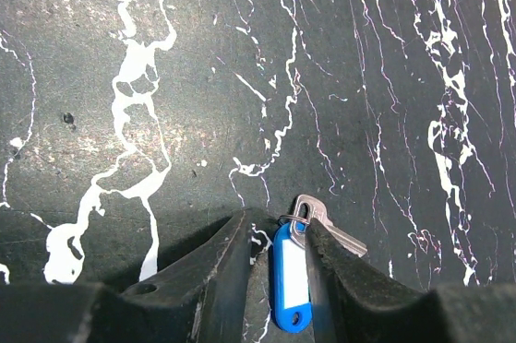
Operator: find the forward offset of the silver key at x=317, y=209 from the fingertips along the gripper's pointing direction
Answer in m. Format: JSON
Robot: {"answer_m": 0.018}
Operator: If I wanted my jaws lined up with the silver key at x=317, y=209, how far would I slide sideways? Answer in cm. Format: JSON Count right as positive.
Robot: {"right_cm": 1.9}
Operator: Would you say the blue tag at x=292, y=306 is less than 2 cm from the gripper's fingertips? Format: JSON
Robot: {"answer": false}
